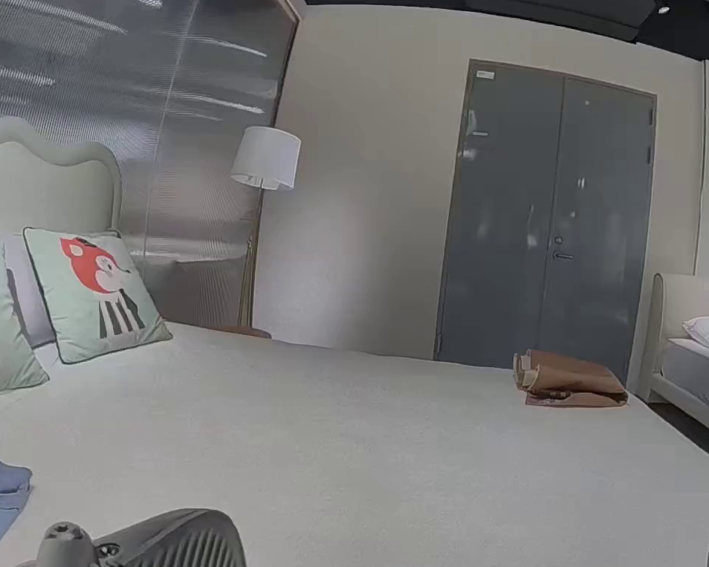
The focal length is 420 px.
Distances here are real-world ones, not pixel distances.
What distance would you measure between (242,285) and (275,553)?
104.78 inches

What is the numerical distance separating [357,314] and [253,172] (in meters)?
1.24

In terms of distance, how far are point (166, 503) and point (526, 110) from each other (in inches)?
119.45

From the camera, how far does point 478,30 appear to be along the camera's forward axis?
2.73 meters

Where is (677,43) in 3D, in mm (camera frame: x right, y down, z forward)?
(2412, -2049, 2345)

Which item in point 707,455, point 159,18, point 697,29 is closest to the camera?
point 707,455

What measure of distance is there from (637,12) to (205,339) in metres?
3.21

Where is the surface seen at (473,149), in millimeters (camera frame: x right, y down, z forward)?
(790, -949, 2792)

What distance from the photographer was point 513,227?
274.9 centimetres

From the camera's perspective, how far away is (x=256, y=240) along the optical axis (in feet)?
10.32

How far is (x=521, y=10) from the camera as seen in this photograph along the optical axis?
2.56 metres

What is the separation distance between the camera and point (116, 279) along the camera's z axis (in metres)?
1.19

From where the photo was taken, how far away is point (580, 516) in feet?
1.46

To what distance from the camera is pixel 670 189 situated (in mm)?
2429

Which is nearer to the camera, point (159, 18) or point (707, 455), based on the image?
point (707, 455)

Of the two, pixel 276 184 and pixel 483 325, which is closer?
pixel 276 184

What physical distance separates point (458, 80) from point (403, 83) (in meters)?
0.39

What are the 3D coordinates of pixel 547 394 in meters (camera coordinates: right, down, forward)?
(0.463, 0.275, 0.933)

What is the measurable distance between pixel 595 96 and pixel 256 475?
3172mm

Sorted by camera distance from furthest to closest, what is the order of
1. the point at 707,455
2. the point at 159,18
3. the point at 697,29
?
the point at 697,29, the point at 159,18, the point at 707,455

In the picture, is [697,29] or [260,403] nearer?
[260,403]

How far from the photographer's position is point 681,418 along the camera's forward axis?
6.316ft

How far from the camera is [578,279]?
2.65 metres
